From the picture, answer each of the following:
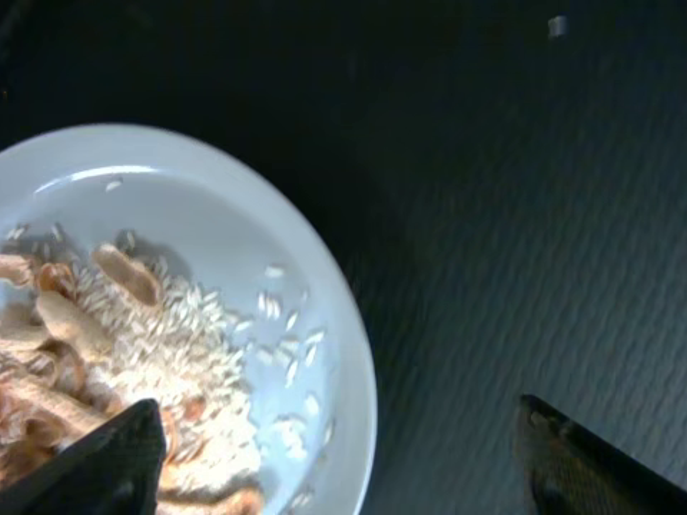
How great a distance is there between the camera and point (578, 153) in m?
0.154

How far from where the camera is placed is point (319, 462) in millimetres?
161

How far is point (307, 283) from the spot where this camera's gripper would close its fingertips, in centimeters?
6.8

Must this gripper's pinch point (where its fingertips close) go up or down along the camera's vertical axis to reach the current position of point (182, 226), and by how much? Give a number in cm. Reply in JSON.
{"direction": "up", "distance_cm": 4.5}

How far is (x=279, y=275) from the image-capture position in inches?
6.36

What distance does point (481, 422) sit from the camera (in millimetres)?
158

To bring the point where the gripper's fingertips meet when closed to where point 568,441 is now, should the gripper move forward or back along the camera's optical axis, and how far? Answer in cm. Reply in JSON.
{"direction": "back", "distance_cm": 1.8}

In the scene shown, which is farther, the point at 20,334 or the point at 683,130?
the point at 20,334

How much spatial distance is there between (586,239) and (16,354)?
21.0 centimetres

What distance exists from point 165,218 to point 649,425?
0.588 feet

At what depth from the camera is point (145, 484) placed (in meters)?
0.092

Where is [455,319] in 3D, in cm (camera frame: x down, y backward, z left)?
(2.1, -16.0, -3.9)

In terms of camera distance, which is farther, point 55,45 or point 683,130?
point 55,45

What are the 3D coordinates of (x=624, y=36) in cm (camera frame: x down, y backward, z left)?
(-7.3, -15.2, -9.3)

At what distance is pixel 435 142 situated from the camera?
0.529 ft

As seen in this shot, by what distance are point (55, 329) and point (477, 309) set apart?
15.2 cm

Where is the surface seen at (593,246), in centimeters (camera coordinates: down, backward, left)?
(-0.4, -15.4, -8.3)

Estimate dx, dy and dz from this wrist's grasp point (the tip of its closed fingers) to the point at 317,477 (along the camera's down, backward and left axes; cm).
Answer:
(4.2, -6.6, 0.8)

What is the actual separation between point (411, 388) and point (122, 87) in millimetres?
156

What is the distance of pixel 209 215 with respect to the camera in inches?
6.48

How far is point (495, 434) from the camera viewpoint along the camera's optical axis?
15.8cm

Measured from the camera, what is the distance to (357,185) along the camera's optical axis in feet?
0.542

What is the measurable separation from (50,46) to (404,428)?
19.9 cm

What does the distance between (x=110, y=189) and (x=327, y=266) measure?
87 millimetres

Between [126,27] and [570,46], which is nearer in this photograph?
[570,46]
